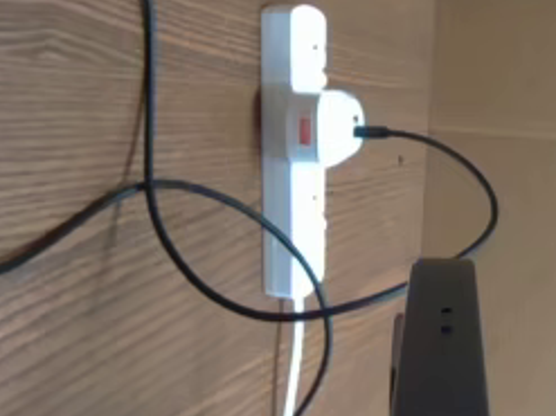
what is distance of pixel (41, 127) to the camera
A: 34 cm B: 22 cm C: 52 cm
A
Can you tell how far pixel (230, 93) is from the camera?
A: 48 cm B: 24 cm C: 180 cm D: 93 cm
A
Which is further into the scene, pixel (363, 203) or pixel (221, 270)?
A: pixel (221, 270) B: pixel (363, 203)
B
How far apart, point to point, are pixel (201, 73) and pixel (359, 408)?
A: 14 cm B: 44 cm C: 24 cm
B
Is it pixel (201, 73) or pixel (359, 408) that's farther from the camera?
A: pixel (201, 73) B: pixel (359, 408)
B
Next, the distance between pixel (221, 270) and pixel (354, 183).
A: 24 cm B: 11 cm
A
Estimate the distance between the camera and pixel (354, 183).
A: 228 cm B: 69 cm C: 38 cm D: 125 cm
B
